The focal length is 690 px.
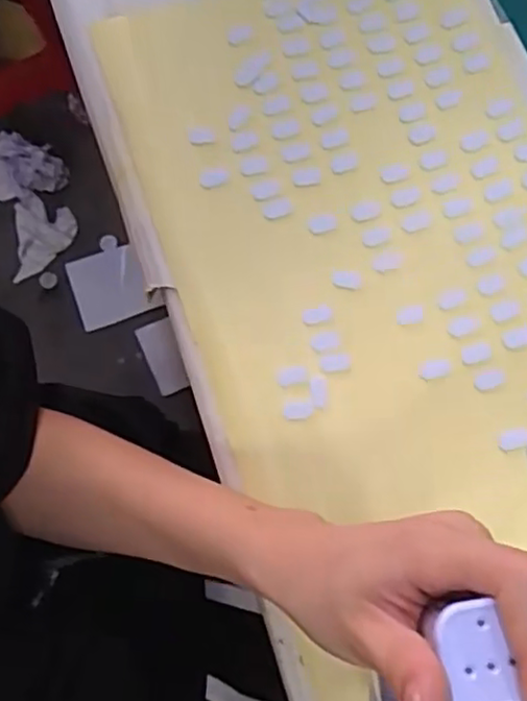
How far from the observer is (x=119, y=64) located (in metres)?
0.436

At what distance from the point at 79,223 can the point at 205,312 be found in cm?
95.6

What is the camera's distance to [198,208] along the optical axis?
42.5 cm

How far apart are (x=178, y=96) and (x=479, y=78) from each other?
188 millimetres

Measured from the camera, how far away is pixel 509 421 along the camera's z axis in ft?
1.210

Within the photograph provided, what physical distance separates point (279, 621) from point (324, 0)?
382mm

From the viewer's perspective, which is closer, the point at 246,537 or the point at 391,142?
the point at 246,537

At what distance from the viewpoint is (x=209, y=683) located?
0.459 metres

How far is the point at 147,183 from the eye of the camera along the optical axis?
17.12 inches

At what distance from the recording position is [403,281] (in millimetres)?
396

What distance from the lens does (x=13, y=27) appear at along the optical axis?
149.4cm

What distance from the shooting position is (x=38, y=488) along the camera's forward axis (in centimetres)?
39.8

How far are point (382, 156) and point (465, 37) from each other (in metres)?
0.096

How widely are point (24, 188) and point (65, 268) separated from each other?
0.576 feet

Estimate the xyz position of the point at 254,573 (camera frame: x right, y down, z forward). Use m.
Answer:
(-0.004, 0.094, 0.290)

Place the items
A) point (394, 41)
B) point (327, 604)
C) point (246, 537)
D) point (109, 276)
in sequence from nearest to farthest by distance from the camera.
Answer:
1. point (327, 604)
2. point (246, 537)
3. point (394, 41)
4. point (109, 276)

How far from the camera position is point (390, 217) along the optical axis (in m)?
0.410

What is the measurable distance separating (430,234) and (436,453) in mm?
129

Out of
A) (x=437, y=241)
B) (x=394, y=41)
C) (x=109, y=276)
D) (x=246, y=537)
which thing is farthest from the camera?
(x=109, y=276)

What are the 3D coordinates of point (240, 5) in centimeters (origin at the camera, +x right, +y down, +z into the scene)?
(-1.4, -22.4, 45.8)

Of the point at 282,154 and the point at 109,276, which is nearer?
the point at 282,154

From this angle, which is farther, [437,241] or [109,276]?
[109,276]

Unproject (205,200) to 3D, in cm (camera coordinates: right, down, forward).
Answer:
(-3.5, -9.1, 42.6)
